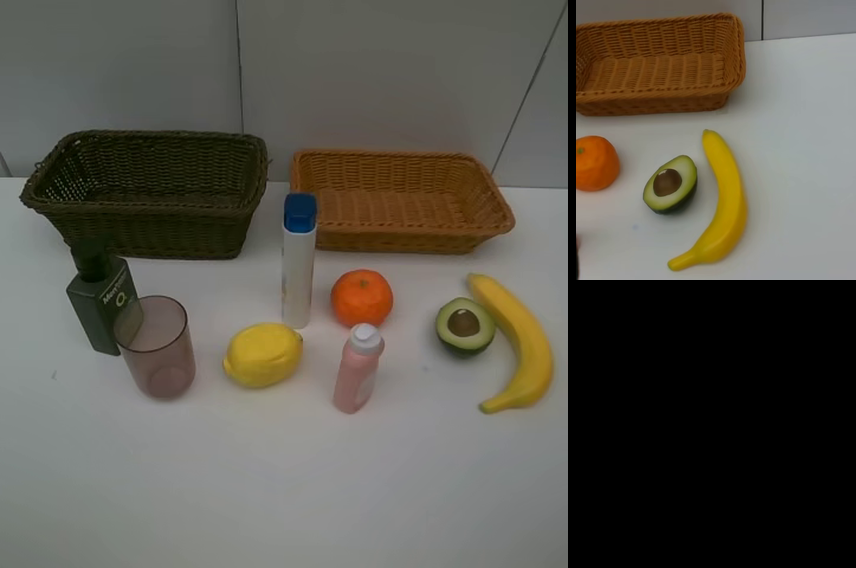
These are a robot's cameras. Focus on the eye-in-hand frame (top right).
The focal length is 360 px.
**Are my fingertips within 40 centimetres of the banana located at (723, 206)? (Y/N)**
Y.

